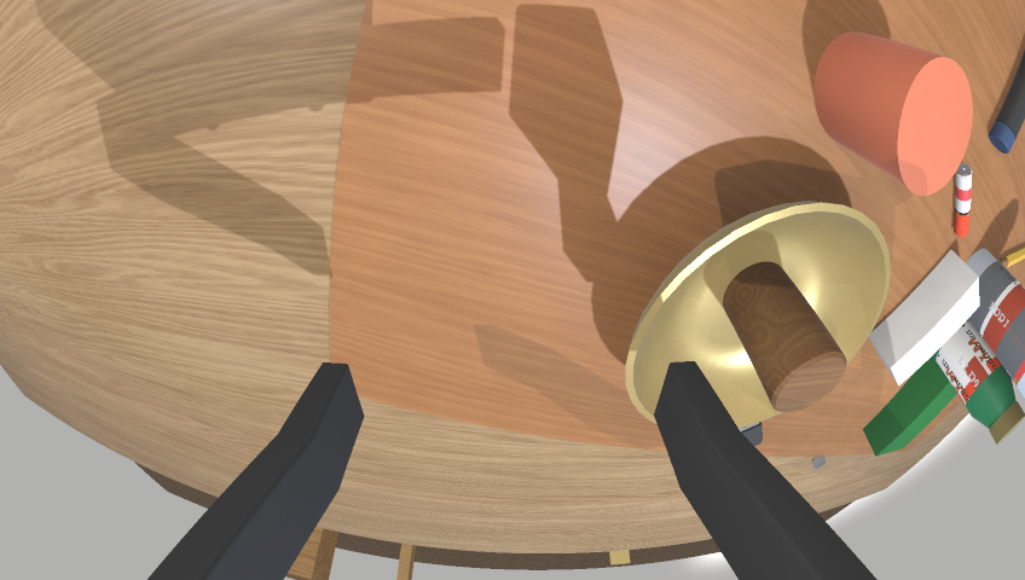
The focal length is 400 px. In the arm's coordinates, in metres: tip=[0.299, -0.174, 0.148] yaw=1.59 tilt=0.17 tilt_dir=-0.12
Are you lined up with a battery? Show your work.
Battery: pixel (955, 218)
Spot straight below the gripper: (511, 285)
Error right in the image ~ 0.241 m
Error up in the image ~ 0.053 m
Image right, in the arm's axes = (cos(yaw), sin(yaw)) = (cos(1.59), sin(1.59)) = (-0.019, 1.000)
Image up, in the arm's axes = (-sin(yaw), cos(yaw)) = (-1.000, -0.019)
Move = error right * image right + error up * image up = 0.241 * (-0.019, 1.000) + 0.053 * (-1.000, -0.019) = (-0.058, 0.240) m
Goal = tip + move = (0.299, -0.174) + (-0.058, 0.240) = (0.241, 0.066) m
Distance to move = sqrt((-0.058)**2 + 0.240**2) = 0.247 m
Lined up (within 0.02 m)? 0.247 >= 0.02, so no
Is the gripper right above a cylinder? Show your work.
Cylinder: pixel (782, 337)
Spot straight below the gripper: (511, 285)
Error right in the image ~ 0.091 m
Error up in the image ~ 0.012 m (measured parallel to the ground, though from here the point appears below the landing spot)
Image right, in the arm's axes = (cos(yaw), sin(yaw)) = (cos(1.59), sin(1.59)) = (-0.019, 1.000)
Image up, in the arm's axes = (-sin(yaw), cos(yaw)) = (-1.000, -0.019)
Move = error right * image right + error up * image up = 0.091 * (-0.019, 1.000) + 0.012 * (-1.000, -0.019) = (-0.014, 0.091) m
Goal = tip + move = (0.299, -0.174) + (-0.014, 0.091) = (0.285, -0.083) m
Distance to move = sqrt((-0.014)**2 + 0.091**2) = 0.092 m
Lined up (within 0.02 m)? 0.092 >= 0.02, so no
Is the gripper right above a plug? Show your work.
Plug: pixel (753, 433)
Spot straight below the gripper: (511, 285)
Error right in the image ~ 0.160 m
Error up in the image ~ -0.114 m
Image right, in the arm's axes = (cos(yaw), sin(yaw)) = (cos(1.59), sin(1.59)) = (-0.019, 1.000)
Image up, in the arm's axes = (-sin(yaw), cos(yaw)) = (-1.000, -0.019)
Move = error right * image right + error up * image up = 0.160 * (-0.019, 1.000) + (-0.114) * (-1.000, -0.019) = (0.111, 0.162) m
Goal = tip + move = (0.299, -0.174) + (0.111, 0.162) = (0.410, -0.012) m
Distance to move = sqrt(0.111**2 + 0.162**2) = 0.196 m
Lined up (within 0.02 m)? 0.196 >= 0.02, so no
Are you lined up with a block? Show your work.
Block: pixel (927, 317)
Spot straight below the gripper: (511, 285)
Error right in the image ~ 0.238 m
Error up in the image ~ -0.003 m
Image right, in the arm's axes = (cos(yaw), sin(yaw)) = (cos(1.59), sin(1.59)) = (-0.019, 1.000)
Image up, in the arm's axes = (-sin(yaw), cos(yaw)) = (-1.000, -0.019)
Move = error right * image right + error up * image up = 0.238 * (-0.019, 1.000) + (-0.003) * (-1.000, -0.019) = (-0.002, 0.238) m
Goal = tip + move = (0.299, -0.174) + (-0.002, 0.238) = (0.297, 0.064) m
Distance to move = sqrt((-0.002)**2 + 0.238**2) = 0.238 m
Lined up (within 0.02 m)? 0.238 >= 0.02, so no
